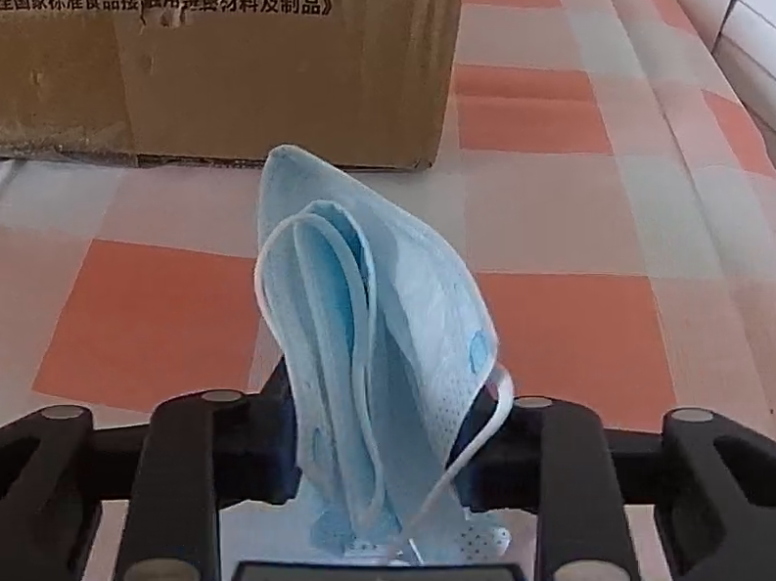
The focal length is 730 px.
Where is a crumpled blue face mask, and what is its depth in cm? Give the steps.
Position in the image: (368, 331)
Opposite edges: (287, 373), (494, 331)
Size in pixels = √((494 − 287)² + (373 − 331)²) = 211 px
Actual size ≈ 3.5 cm
Distance = focal length × actual size / size in pixels = 730 × 3.5 / 211 = 12.1 cm
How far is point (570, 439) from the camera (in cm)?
8.6
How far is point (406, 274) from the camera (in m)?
0.118
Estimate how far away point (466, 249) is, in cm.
21.5
